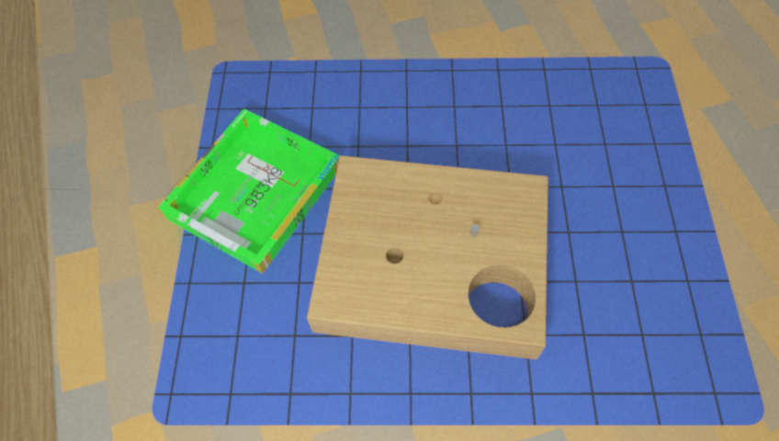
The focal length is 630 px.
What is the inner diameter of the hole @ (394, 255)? 1 cm.
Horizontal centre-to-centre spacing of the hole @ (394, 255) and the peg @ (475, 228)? 5 cm.
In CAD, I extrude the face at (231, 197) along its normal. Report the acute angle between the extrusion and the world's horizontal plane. 90 degrees.
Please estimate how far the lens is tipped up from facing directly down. 29 degrees.
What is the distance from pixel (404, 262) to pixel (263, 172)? 13 cm.
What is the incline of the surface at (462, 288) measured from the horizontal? 0 degrees.
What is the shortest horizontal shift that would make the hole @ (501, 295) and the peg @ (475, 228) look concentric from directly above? 4 cm.
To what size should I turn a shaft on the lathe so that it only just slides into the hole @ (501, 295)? 4 cm.
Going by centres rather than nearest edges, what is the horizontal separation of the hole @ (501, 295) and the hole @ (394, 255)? 7 cm.
